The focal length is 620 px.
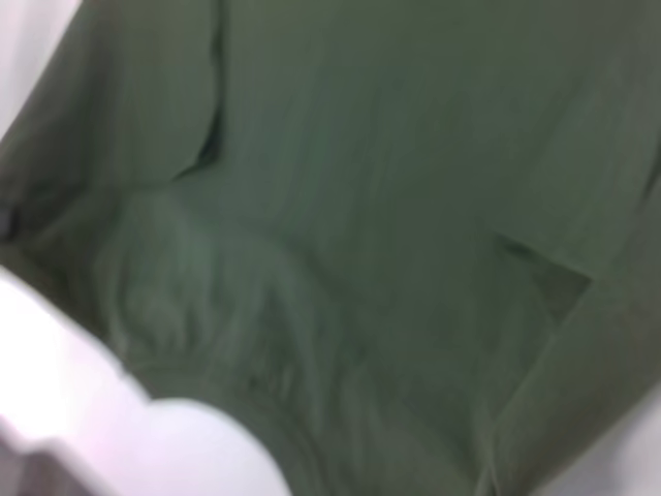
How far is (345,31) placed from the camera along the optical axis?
30.7 centimetres

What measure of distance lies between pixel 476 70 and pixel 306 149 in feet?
0.310

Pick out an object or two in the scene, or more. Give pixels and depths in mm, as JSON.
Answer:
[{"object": "shirt", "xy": [392, 207], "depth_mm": 291}]

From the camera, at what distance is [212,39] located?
376mm

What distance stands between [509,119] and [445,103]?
30 mm

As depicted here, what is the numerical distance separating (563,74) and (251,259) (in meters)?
0.181

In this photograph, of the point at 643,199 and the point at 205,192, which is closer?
the point at 643,199

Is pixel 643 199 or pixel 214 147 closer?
pixel 643 199

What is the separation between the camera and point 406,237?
11.37 inches

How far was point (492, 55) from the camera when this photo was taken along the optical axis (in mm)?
264

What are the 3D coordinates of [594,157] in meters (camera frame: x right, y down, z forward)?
(0.099, -0.035, 0.243)

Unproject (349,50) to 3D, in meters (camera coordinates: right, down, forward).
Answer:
(0.006, -0.097, 0.305)

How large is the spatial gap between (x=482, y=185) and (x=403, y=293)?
2.45 inches

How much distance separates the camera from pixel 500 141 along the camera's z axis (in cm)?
26.3

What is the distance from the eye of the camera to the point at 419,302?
0.289m

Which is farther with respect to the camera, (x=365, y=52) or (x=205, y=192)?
(x=205, y=192)

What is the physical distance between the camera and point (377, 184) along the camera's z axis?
0.967 ft

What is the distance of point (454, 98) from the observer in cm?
27.3
